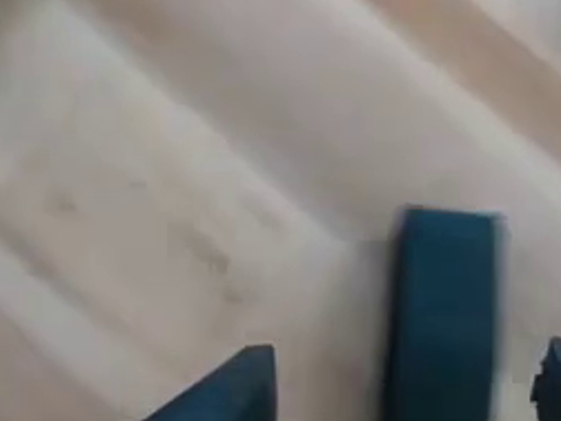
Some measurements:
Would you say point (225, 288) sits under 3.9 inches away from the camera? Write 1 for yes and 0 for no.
0
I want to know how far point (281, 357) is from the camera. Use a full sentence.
The camera sees point (281, 357) at a depth of 5.9 inches.
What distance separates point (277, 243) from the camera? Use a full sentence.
The depth of point (277, 243) is 6.1 inches.
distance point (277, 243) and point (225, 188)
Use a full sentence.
The 3D distance between point (277, 243) and point (225, 188) comes to 0.6 inches.
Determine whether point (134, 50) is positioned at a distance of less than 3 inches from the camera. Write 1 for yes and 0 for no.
0
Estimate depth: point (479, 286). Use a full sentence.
From the viewpoint of this photo, point (479, 286) is 5.4 inches away.
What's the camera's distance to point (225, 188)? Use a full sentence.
The z-distance from the camera to point (225, 188) is 6.2 inches.
